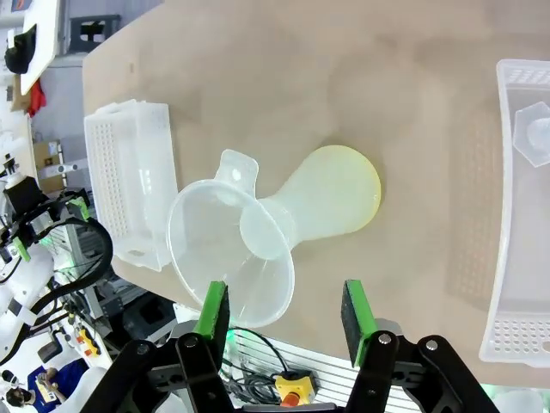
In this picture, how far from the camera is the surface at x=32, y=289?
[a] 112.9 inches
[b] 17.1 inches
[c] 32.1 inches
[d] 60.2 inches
[b]
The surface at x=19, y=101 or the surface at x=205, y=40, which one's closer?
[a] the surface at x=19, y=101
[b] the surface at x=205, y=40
[b]
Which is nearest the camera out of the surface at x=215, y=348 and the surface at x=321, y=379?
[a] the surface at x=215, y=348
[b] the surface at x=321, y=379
[a]
